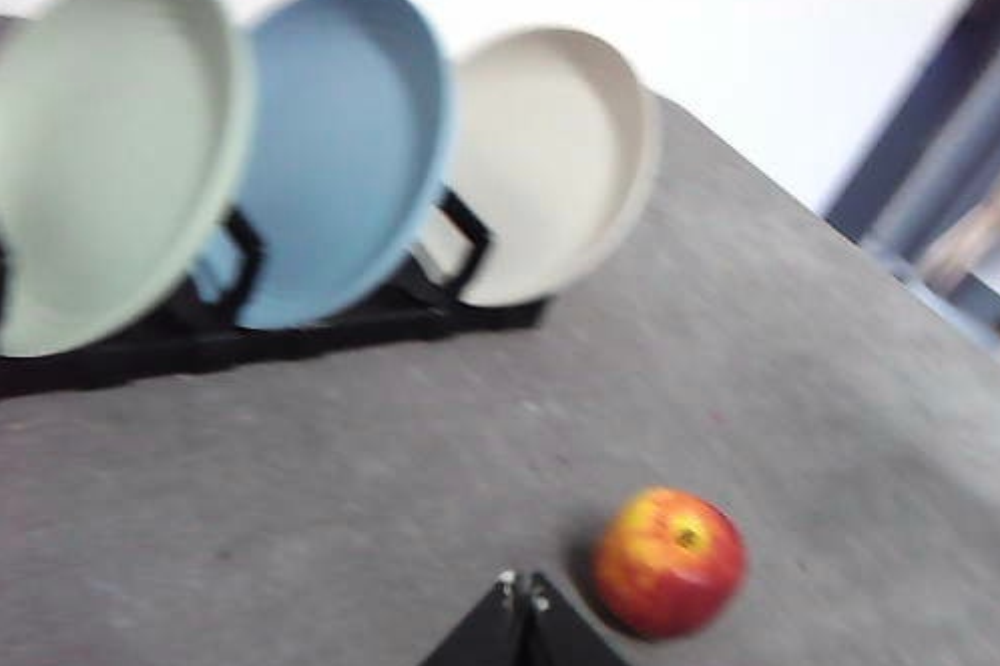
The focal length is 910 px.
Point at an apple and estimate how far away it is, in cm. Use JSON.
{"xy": [669, 562], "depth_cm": 44.5}
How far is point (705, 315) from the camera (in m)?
0.78
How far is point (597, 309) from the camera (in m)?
0.72
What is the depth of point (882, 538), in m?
0.64
